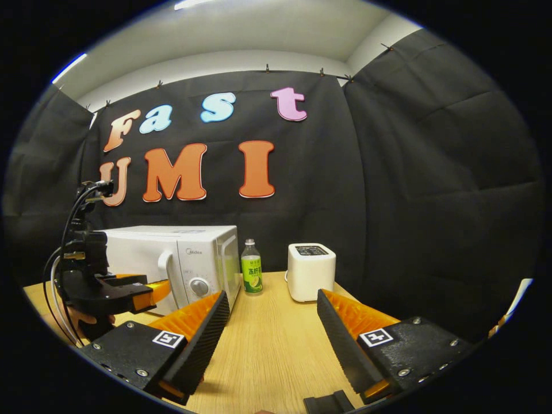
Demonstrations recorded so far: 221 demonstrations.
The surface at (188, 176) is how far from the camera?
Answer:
75cm.
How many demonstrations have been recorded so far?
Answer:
221 demonstrations.
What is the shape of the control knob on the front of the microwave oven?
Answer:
It is round.
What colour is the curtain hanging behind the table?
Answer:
The curtain is black.
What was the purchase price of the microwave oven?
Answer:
The photo cannot show its price.
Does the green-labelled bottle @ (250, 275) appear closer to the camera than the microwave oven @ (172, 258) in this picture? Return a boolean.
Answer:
False
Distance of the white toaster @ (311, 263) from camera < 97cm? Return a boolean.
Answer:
True
